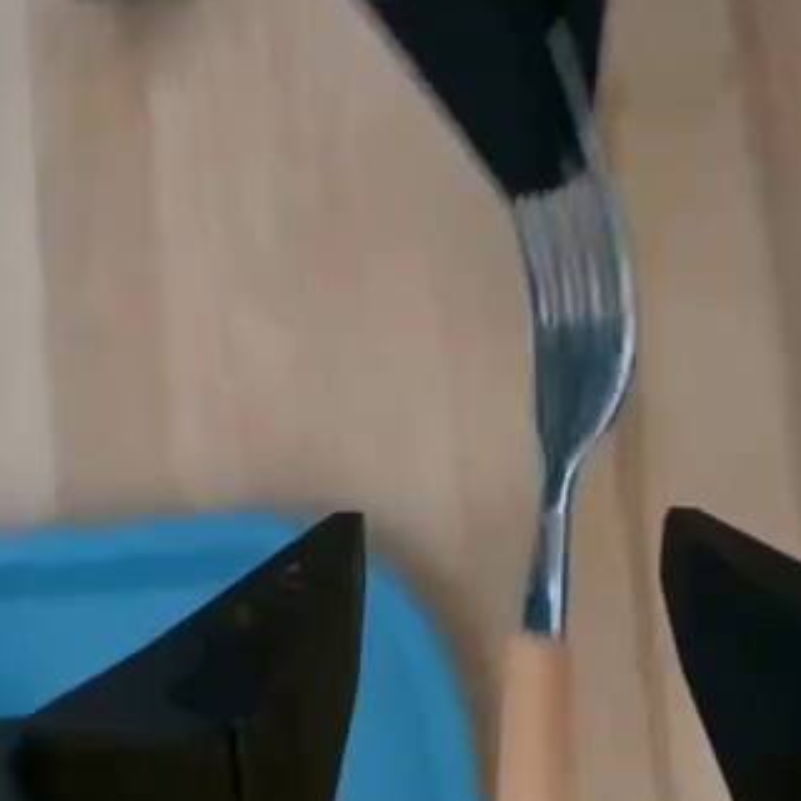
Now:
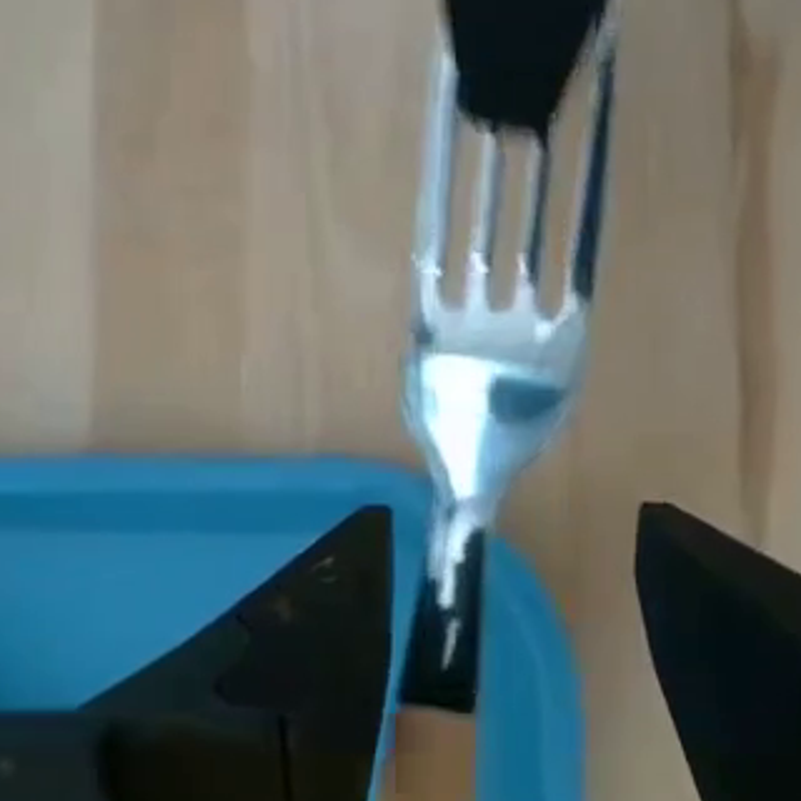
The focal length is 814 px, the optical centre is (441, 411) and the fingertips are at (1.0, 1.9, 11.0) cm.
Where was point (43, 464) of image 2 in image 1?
[13, 539]
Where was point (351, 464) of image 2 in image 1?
[268, 509]
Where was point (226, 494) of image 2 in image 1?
[163, 548]
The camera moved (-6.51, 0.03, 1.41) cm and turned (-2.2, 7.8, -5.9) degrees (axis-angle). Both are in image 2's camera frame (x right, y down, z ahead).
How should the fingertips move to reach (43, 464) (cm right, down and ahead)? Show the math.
Same point in image 1: (13, 539)
Lens distortion: small
With the camera's turn undone = (13, 539) rotated by (2.2, -7.8, 5.9) degrees = (-148, 463)
Shift in x = -148 - 43 = -191 px
Pixels from centre = -148 - 441 = -589 px
Depth = (focal length × move right - pixels from centre × move ahead) / shift = (814 × (-6.51) - (-589) × 1.41) / (-191) = (-5299.14 - (-830.49)) / (-191) = -4468.65 / (-191) = 23.4 cm
Right of the camera = (x - centre x) × depth / focal length = (43 - 441) × 23.4 / 814 = -11.4 cm
Down from the camera = (y - centre y) × depth / focal length = (464 - 411) × 23.4 / 814 = 1.5 cm
Offset = (right, down, depth) - fingertips = (-11.4, 1.5, 23.4) - (1.0, 1.9, 11.0) = (-12.4, -0.4, 12.4) cm
Would the fingertips close on that exact spot? no
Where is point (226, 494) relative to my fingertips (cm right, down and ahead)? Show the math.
Same point in image 1: (163, 548)
Lens distortion: small
With the camera's turn undone = (163, 548) rotated by (2.2, -7.8, 5.9) degrees = (22, 487)
Shift in x = 22 - 226 = -204 px
Pixels from centre = 22 - 441 = -419 px
Depth = (focal length × move right - pixels from centre × move ahead) / shift = (814 × (-6.51) - (-419) × 1.41) / (-204) = (-5299.14 - (-590.79)) / (-204) = -4708.35 / (-204) = 23.1 cm
Right of the camera = (x - centre x) × depth / focal length = (226 - 441) × 23.1 / 814 = -6.1 cm
Down from the camera = (y - centre y) × depth / focal length = (494 - 411) × 23.1 / 814 = 2.4 cm
Offset = (right, down, depth) - fingertips = (-6.1, 2.4, 23.1) - (1.0, 1.9, 11.0) = (-7.1, 0.5, 12.1) cm
Would the fingertips close on that exact spot? no
